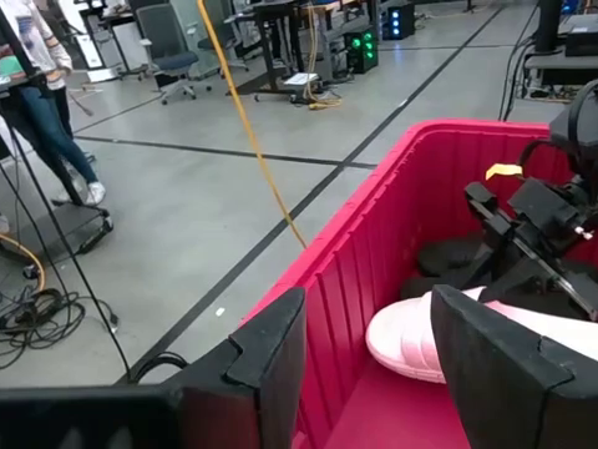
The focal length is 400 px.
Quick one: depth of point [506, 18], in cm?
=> 552.7 centimeters or so.
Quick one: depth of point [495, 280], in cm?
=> 43.0 centimeters or so.
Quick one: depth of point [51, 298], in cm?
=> 218.8 centimeters or so.
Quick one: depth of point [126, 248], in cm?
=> 250.1 centimeters or so.
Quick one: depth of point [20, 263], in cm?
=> 250.3 centimeters or so.
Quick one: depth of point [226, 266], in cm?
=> 216.7 centimeters or so.
